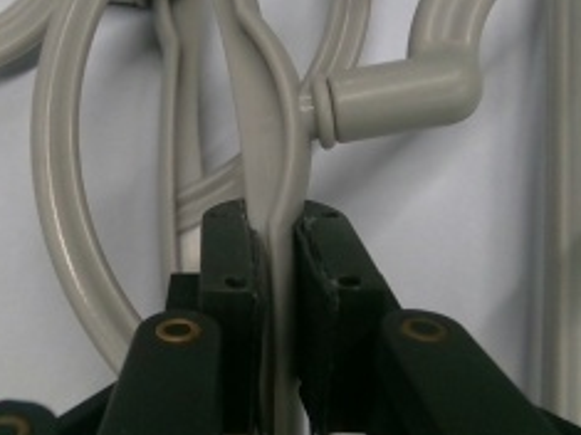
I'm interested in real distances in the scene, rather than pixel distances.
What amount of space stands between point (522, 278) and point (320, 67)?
0.069m

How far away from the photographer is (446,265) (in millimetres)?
133

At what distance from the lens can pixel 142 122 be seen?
12.6 cm

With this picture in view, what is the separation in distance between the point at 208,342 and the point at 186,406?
0.034 ft

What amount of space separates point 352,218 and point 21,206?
0.078 meters

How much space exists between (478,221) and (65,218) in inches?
3.80

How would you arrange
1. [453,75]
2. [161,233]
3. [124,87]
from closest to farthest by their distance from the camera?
1. [453,75]
2. [161,233]
3. [124,87]

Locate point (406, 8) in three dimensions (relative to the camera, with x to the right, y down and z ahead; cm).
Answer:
(2.9, -5.4, 14.3)

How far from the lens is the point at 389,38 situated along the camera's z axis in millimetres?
141

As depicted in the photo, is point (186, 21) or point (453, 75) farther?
point (186, 21)

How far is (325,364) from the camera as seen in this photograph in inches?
2.95

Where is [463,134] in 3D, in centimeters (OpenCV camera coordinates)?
(4.2, -2.1, 14.0)

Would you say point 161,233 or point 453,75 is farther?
point 161,233

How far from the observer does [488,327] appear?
132 mm

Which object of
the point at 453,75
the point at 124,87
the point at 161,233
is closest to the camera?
the point at 453,75

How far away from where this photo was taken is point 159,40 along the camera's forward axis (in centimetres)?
12.1

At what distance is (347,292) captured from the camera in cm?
7.2

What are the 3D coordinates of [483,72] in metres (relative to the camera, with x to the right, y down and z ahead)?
(0.048, -0.037, 0.144)

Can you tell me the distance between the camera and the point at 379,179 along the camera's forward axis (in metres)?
0.134

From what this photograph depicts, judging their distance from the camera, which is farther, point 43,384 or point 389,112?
point 43,384

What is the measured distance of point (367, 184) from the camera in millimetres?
133

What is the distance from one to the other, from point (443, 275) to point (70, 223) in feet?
0.285
